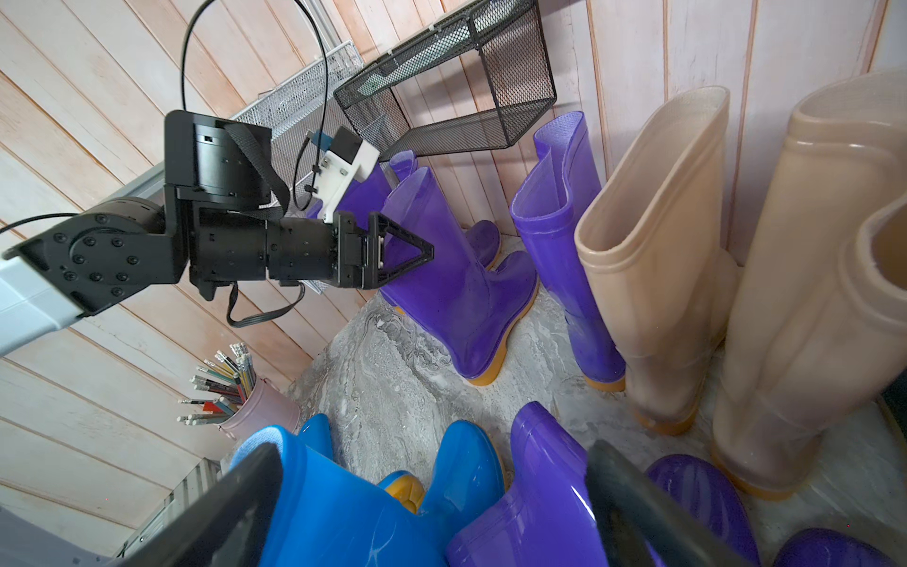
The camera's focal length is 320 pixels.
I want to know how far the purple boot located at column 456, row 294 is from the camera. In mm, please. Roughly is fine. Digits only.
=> 423
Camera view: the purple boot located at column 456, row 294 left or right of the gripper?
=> right
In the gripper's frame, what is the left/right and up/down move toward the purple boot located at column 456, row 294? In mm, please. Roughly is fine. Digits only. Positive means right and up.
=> [25, -117]
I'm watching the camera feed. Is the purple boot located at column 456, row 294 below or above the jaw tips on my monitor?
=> above
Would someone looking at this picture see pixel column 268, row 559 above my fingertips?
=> no
